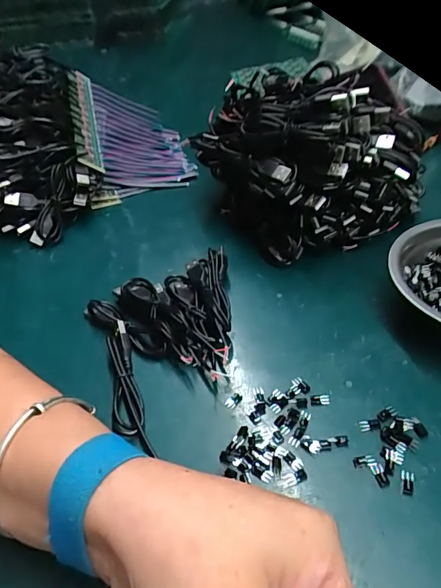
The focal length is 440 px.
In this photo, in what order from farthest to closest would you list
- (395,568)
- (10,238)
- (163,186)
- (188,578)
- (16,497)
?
1. (163,186)
2. (10,238)
3. (395,568)
4. (16,497)
5. (188,578)

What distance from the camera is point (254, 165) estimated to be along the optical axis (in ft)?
1.263

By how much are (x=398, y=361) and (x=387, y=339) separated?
0.021 metres

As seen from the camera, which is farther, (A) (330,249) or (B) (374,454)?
(A) (330,249)

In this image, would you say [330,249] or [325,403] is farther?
[330,249]

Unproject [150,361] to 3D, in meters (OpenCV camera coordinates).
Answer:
(-0.051, 0.050, 0.323)

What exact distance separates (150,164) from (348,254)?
28.2 centimetres

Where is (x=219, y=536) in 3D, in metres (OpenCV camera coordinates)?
(0.000, 0.084, 0.152)

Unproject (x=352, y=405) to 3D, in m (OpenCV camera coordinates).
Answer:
(0.087, 0.073, 0.287)

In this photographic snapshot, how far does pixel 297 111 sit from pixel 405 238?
0.139m

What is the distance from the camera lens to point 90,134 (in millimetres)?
495

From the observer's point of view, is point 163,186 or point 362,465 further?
point 163,186

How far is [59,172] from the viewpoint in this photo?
443 mm

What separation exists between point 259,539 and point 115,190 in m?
0.426

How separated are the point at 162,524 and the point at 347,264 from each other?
29.8 cm

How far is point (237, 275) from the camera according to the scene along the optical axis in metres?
0.392

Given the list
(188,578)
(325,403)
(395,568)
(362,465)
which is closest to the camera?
(188,578)

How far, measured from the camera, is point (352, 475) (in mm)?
252

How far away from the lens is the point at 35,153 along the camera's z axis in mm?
432

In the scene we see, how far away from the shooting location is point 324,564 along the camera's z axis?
158 millimetres

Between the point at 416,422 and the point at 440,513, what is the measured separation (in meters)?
0.053

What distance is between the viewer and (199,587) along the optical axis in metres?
0.143

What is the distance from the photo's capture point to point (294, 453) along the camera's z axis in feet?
0.867
